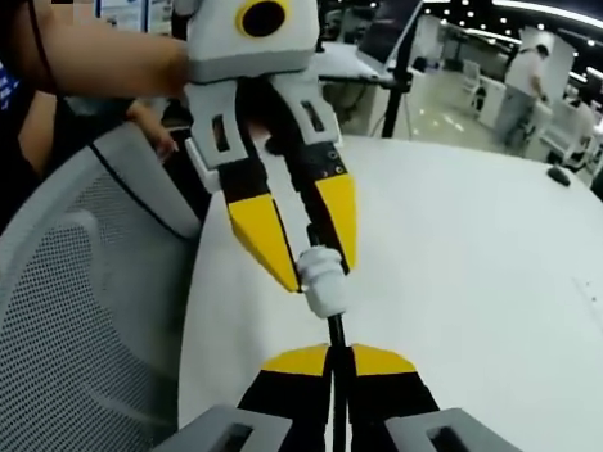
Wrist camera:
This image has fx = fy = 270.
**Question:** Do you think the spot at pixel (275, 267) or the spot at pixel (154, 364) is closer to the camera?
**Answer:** the spot at pixel (275, 267)

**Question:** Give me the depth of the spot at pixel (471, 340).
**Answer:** 9.2 in

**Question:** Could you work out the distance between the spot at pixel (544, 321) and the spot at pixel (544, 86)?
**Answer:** 148.3 in

